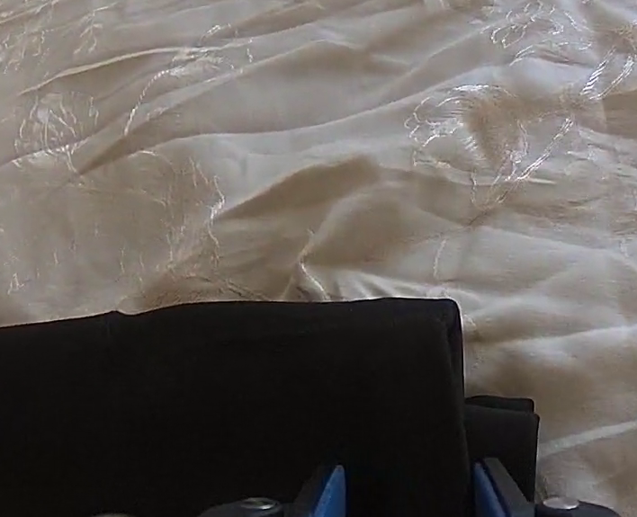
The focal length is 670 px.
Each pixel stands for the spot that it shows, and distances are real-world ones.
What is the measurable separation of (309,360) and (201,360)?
0.032 meters

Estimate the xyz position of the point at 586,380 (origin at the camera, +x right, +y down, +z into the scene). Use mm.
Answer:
(82, 37, 192)

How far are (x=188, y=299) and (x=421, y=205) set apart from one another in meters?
0.095

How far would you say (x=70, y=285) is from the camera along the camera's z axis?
0.277 meters

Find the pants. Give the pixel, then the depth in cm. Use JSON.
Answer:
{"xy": [121, 425], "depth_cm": 17.9}

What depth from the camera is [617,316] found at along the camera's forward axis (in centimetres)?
19.4

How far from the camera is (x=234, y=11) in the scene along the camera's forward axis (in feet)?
1.068

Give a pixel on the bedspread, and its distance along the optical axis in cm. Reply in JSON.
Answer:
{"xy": [572, 82], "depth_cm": 24.3}

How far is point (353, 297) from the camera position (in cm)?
22.9

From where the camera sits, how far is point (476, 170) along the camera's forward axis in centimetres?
23.4

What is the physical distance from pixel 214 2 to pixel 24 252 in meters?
0.160

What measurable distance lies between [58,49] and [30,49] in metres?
0.035

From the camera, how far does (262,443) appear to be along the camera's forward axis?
163 millimetres

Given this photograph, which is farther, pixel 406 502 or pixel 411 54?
pixel 411 54

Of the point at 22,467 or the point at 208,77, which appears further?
the point at 208,77

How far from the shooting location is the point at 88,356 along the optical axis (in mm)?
189

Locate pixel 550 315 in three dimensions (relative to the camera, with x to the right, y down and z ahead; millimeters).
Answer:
(73, 18, 202)

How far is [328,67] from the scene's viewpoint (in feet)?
0.929

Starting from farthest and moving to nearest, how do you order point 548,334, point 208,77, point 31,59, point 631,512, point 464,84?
point 31,59 > point 208,77 > point 464,84 > point 548,334 > point 631,512
